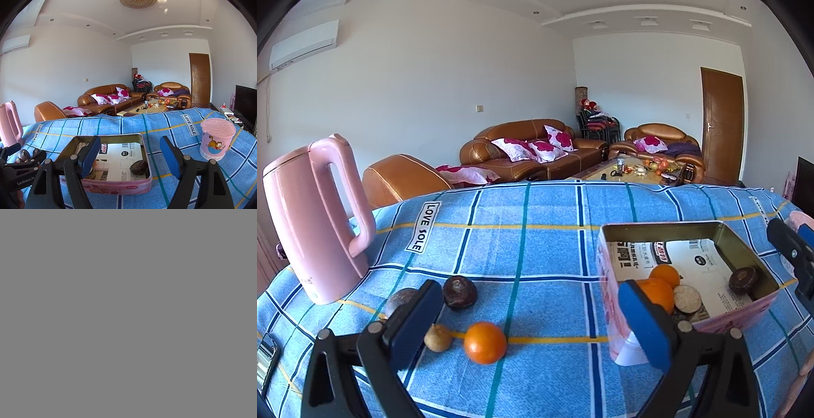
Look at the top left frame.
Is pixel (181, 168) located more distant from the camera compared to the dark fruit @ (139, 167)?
no
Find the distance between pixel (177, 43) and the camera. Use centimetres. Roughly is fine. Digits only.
308
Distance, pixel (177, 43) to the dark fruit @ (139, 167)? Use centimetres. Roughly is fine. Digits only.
459
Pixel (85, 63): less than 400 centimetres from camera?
yes
